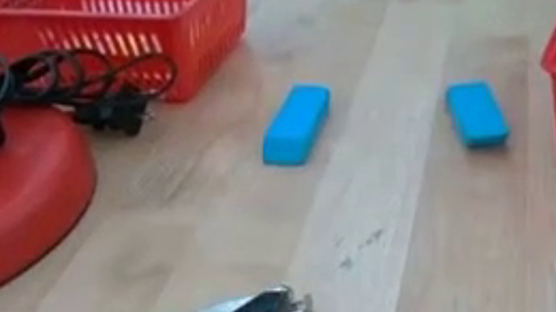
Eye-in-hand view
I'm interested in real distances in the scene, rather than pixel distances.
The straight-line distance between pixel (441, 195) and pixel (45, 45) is 23.5 cm.
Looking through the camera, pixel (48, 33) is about 39.6 cm away.
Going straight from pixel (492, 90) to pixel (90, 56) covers 22.1 cm.
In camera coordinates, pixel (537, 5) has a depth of 45.4 cm.
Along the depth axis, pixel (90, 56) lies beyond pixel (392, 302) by 14.2 cm.
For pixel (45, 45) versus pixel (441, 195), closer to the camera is pixel (441, 195).
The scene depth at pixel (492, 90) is 37.0 cm.
